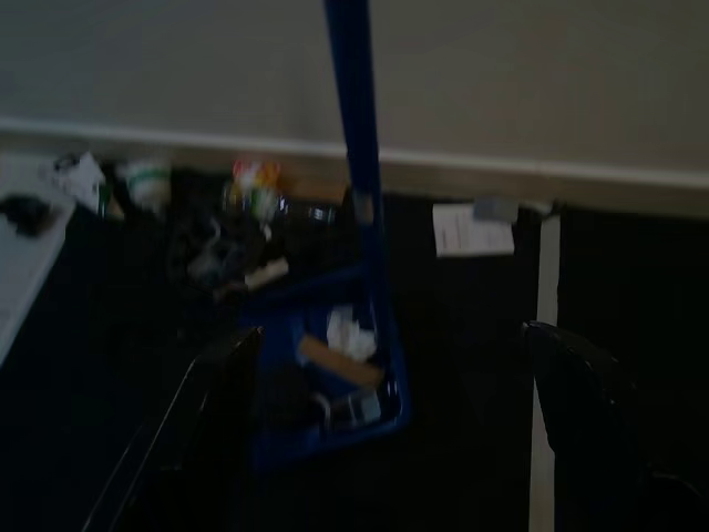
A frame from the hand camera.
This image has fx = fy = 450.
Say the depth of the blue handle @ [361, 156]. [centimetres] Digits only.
28.6
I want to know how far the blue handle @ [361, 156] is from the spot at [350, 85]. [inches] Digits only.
2.3
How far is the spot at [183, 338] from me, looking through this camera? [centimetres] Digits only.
76.9
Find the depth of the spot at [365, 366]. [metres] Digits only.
0.699
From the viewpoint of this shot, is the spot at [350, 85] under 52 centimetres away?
yes
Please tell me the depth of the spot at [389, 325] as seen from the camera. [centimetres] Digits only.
59.2
